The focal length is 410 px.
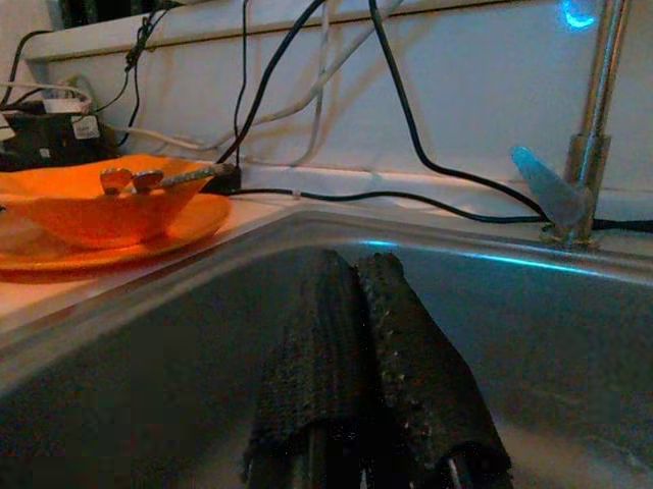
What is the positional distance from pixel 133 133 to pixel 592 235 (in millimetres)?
634

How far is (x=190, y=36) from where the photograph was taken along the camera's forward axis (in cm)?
51.9

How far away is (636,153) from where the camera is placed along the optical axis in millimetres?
332

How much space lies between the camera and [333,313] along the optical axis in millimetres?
71

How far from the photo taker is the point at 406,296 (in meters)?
0.08

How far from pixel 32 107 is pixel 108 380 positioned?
56.4 centimetres

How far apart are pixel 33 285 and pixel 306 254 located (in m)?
0.21

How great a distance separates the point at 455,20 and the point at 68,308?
38.1cm

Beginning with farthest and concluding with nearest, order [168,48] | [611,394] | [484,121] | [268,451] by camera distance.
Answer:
1. [168,48]
2. [484,121]
3. [611,394]
4. [268,451]

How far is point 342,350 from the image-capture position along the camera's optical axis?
0.211ft

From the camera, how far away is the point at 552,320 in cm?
30.8

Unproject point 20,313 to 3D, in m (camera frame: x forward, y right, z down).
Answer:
(0.254, -0.189, 0.047)

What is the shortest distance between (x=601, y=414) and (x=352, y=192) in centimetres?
30.4

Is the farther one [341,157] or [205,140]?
[205,140]

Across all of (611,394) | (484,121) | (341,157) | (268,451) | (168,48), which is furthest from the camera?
(168,48)

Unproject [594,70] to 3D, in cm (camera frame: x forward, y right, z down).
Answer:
(29.0, 19.1, -11.9)

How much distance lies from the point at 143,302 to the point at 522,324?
28.2 centimetres

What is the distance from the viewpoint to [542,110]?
0.35 metres

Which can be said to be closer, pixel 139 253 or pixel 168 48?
pixel 139 253

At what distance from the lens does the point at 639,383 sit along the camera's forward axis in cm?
28.9

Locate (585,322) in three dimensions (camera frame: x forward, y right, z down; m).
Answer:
(0.297, 0.190, 0.062)

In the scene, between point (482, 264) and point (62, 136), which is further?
point (62, 136)

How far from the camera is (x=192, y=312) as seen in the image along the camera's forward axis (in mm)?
298
